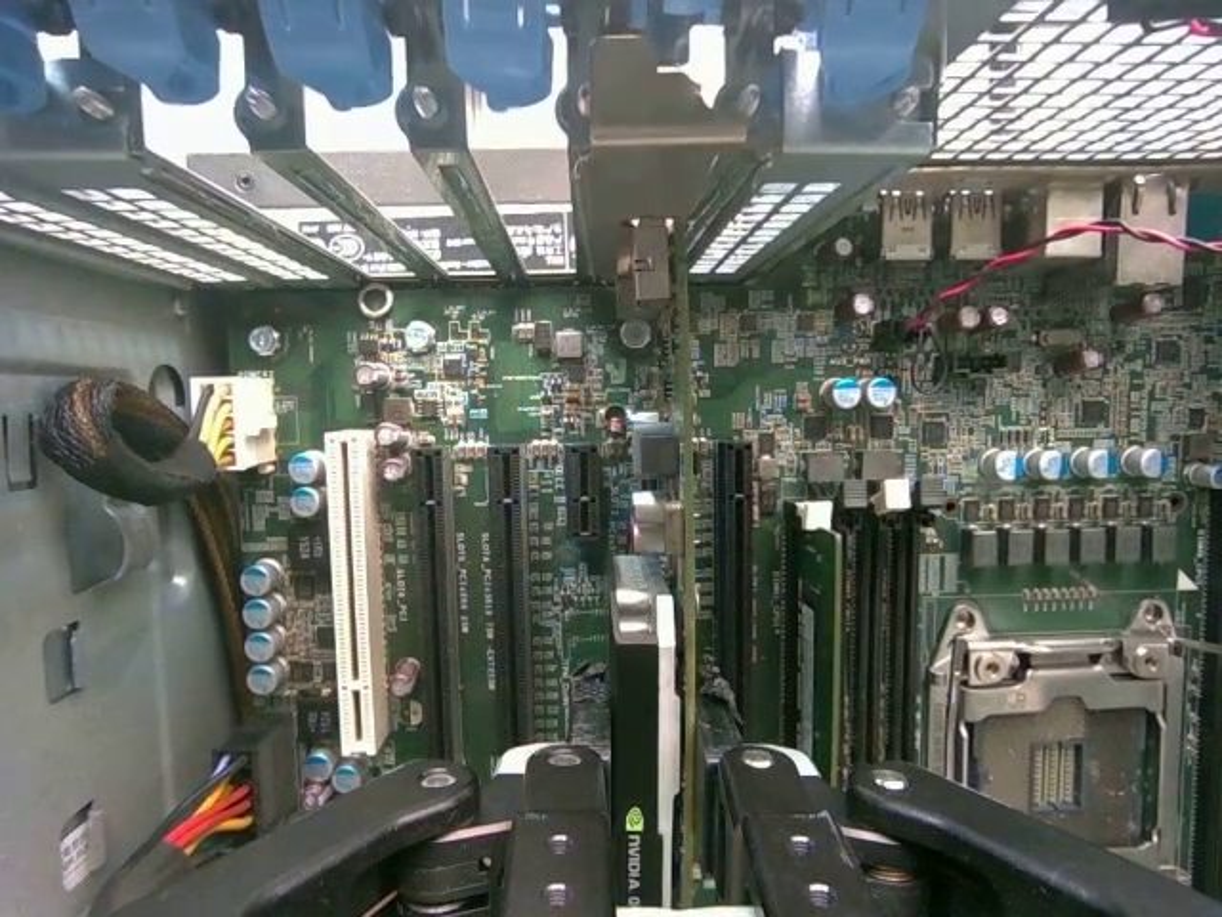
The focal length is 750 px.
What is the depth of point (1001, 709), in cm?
21.2
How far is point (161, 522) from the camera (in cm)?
18.0
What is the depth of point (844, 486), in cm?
19.5
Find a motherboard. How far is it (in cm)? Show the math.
Position in the image: (944, 545)
Edge pixels: (240, 484), (1204, 560)
Size in pixels = √((1204 − 240)² + (560 − 484)²) = 967 px
Physical size ≈ 27.4 cm
Distance from the camera = focal length × physical size / size in pixels = 750 × 27.4 / 967 = 21.3 cm
